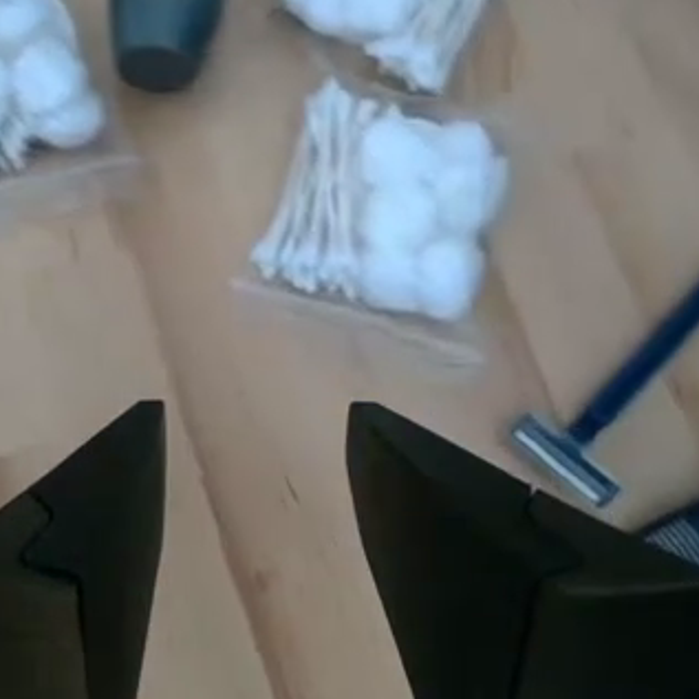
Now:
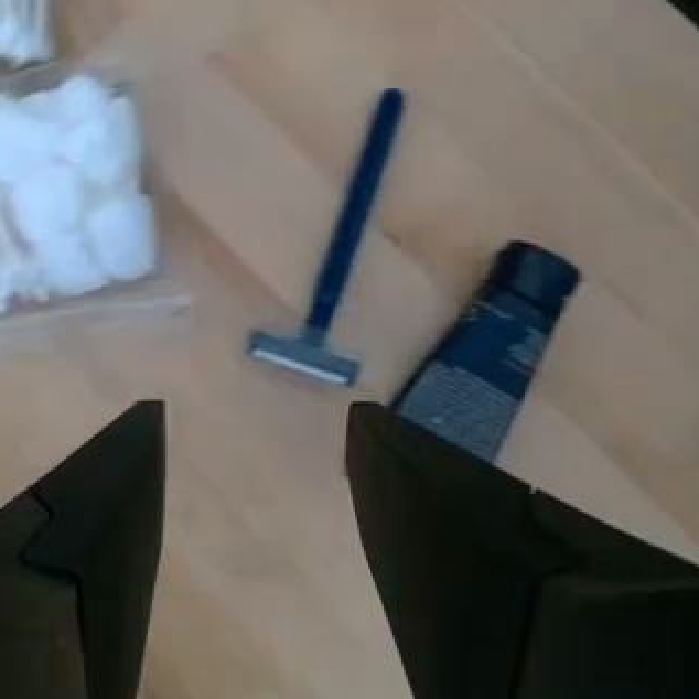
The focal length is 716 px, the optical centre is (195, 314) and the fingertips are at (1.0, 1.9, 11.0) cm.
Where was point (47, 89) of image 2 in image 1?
[438, 121]
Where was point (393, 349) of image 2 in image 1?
[645, 490]
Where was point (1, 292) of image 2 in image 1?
[319, 274]
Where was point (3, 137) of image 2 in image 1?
[386, 143]
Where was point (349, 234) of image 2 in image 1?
[644, 370]
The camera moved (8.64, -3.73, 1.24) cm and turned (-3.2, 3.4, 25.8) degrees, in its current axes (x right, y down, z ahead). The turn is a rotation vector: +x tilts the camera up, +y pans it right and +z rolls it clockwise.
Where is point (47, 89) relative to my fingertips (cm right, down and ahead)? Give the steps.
Match in image 1: (438, 121)
Lens distortion: small
With the camera's turn undone = (438, 121) rotated by (3.2, -3.4, -25.8) degrees = (280, 3)
Disparity in x = 280 - 47 = 233 px
Pixels from centre = 280 - 195 = 85 px
Depth = (focal length × move right - pixels from centre × move ahead) / disparity = (716 × 8.64 - 85 × 1.24) / 233 = (6186.24 - 105.4) / 233 = 6080.84 / 233 = 26.1 cm
Right of the camera = (x - centre x) × depth / focal length = (47 - 195) × 26.1 / 716 = -5.4 cm
Down from the camera = (y - centre y) × depth / focal length = (89 - 314) × 26.1 / 716 = -8.2 cm
From the fingertips = (right, down, depth) - fingertips = (-5.4, -8.2, 26.1) - (1.0, 1.9, 11.0) = (-6.4, -10.1, 15.1) cm
Would the fingertips close on that exact spot? no
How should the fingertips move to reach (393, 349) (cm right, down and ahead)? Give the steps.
Match in image 1: (645, 490)
Lens distortion: small
With the camera's turn undone = (645, 490) rotated by (3.2, -3.4, -25.8) degrees = (609, 249)
Disparity in x = 609 - 393 = 216 px
Pixels from centre = 609 - 195 = 414 px
Depth = (focal length × move right - pixels from centre × move ahead) / disparity = (716 × 8.64 - 414 × 1.24) / 216 = (6186.24 - 513.36) / 216 = 5672.88 / 216 = 26.3 cm
Right of the camera = (x - centre x) × depth / focal length = (393 - 195) × 26.3 / 716 = 7.3 cm
Down from the camera = (y - centre y) × depth / focal length = (349 - 314) × 26.3 / 716 = 1.3 cm
From the fingertips = (right, down, depth) - fingertips = (7.3, 1.3, 26.3) - (1.0, 1.9, 11.0) = (6.3, -0.6, 15.3) cm
Would the fingertips close on that exact spot? no
